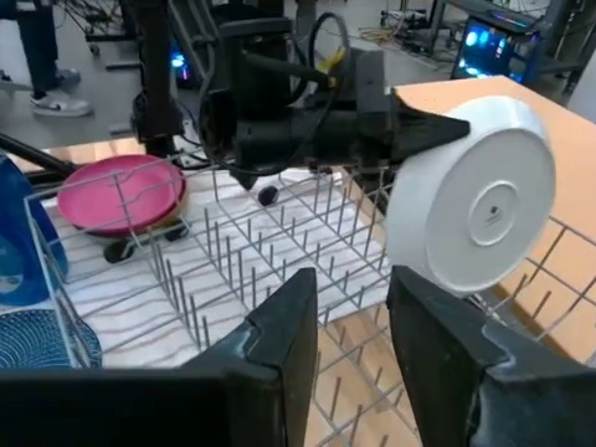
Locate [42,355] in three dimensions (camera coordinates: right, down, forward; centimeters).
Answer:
(-31.1, 16.2, 50.3)

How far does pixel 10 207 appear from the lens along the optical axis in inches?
19.17

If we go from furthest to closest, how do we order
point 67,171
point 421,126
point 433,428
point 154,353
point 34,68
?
1. point 34,68
2. point 67,171
3. point 154,353
4. point 421,126
5. point 433,428

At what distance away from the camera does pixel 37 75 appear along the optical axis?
7.392 feet

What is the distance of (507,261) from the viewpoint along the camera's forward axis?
437 mm

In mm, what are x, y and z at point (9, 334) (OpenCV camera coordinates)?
(-360, 139, 516)

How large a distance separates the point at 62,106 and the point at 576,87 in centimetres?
349.7

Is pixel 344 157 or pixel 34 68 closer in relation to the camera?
pixel 344 157

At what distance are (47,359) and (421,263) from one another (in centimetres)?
45.6

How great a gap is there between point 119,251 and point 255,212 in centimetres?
22.8

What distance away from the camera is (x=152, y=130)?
0.72 m

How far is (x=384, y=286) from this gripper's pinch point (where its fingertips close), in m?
0.54

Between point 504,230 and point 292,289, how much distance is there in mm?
390

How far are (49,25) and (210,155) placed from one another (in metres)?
2.24

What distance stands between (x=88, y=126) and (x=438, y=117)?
7.661 feet

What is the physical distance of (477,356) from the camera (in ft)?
0.20

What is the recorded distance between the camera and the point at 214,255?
2.149 ft

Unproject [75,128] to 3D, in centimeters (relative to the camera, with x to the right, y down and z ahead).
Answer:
(-120.8, -51.7, 222.9)

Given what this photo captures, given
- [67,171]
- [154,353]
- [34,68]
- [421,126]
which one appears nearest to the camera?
[421,126]

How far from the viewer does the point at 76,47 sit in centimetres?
303.2

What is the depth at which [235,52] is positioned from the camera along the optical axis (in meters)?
0.33

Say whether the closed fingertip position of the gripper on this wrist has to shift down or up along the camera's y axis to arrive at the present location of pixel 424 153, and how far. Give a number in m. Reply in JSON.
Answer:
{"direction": "up", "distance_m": 0.081}

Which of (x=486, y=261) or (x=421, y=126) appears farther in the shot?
(x=486, y=261)

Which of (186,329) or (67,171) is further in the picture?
(67,171)

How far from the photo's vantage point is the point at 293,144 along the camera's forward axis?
14.15 inches

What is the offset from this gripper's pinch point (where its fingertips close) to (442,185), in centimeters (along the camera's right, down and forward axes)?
(11.4, -5.2, 24.5)

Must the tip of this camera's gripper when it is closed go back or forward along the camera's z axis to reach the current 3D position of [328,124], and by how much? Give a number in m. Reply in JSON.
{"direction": "forward", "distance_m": 0.242}
